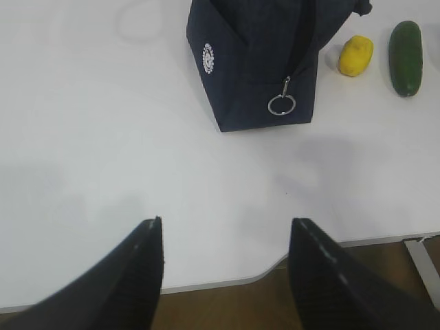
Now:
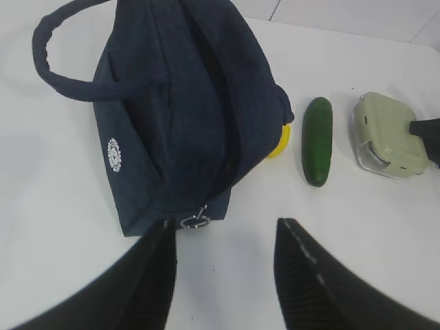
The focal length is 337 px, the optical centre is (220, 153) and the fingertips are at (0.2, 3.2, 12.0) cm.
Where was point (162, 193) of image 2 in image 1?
[248, 58]
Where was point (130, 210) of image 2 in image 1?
[223, 100]
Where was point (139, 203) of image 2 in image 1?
[230, 86]
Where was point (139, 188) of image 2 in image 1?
[229, 70]
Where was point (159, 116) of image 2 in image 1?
out of view
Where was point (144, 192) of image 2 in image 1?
[234, 70]
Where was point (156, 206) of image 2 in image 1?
[243, 77]
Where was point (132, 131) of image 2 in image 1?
[220, 20]
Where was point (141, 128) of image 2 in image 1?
[226, 12]
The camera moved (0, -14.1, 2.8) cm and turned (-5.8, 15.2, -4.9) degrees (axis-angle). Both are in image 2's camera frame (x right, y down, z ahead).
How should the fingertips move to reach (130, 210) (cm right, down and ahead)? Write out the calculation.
In image 1: (223, 100)
Lens distortion: small
Without the rotation = (223, 100) rotated by (5.8, -15.2, 4.9) degrees = (137, 58)
Shift in y = 58 - 210 = -152 px
Pixels from centre = 58 - 153 = -95 px
Depth = (focal length · move down - pixels from centre · move ahead) / shift = (337 · (-14.1) - (-95) · 2.8) / (-152) = (-4751.7 - (-266)) / (-152) = -4485.7 / (-152) = 29.5 cm
Right of the camera = (x - centre x) · depth / focal length = (130 - 220) · 29.5 / 337 = -7.9 cm
Down from the camera = (y - centre y) · depth / focal length = (210 - 153) · 29.5 / 337 = 5.0 cm
From the fingertips = (right, down, depth) - fingertips = (-7.9, 5.0, 29.5) - (0.2, 3.2, 12.0) = (-8.1, 1.8, 17.5) cm
Between the fingers? no
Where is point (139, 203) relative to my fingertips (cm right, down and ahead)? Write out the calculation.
In image 1: (230, 86)
Lens distortion: small
Without the rotation = (230, 86) rotated by (5.8, -15.2, 4.9) degrees = (146, 44)
Shift in y = 44 - 203 = -159 px
Pixels from centre = 44 - 153 = -109 px
Depth = (focal length · move down - pixels from centre · move ahead) / shift = (337 · (-14.1) - (-109) · 2.8) / (-159) = (-4751.7 - (-305.2)) / (-159) = -4446.5 / (-159) = 28.0 cm
Right of the camera = (x - centre x) · depth / focal length = (139 - 220) · 28.0 / 337 = -6.7 cm
Down from the camera = (y - centre y) · depth / focal length = (203 - 153) · 28.0 / 337 = 4.2 cm
From the fingertips = (right, down, depth) - fingertips = (-6.7, 4.2, 28.0) - (0.2, 3.2, 12.0) = (-6.9, 1.0, 16.0) cm
Between the fingers? no
